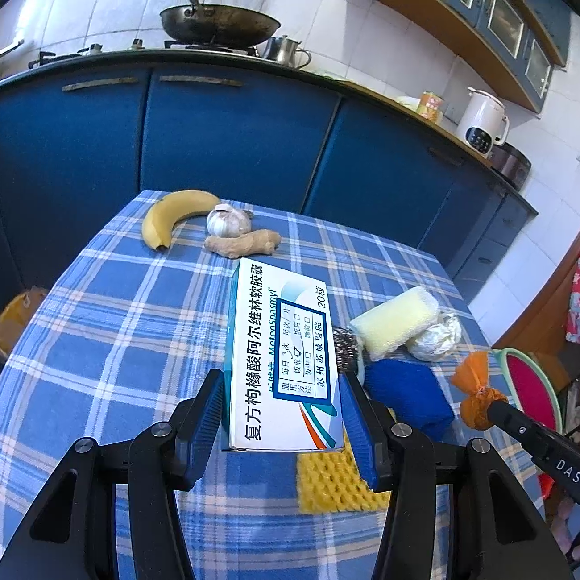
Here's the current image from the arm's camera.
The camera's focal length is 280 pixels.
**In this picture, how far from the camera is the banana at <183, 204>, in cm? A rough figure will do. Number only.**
32

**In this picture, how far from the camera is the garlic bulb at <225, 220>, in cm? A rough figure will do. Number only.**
31

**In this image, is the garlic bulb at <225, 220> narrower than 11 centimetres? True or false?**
true

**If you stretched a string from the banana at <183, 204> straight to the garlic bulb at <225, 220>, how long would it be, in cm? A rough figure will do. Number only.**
7

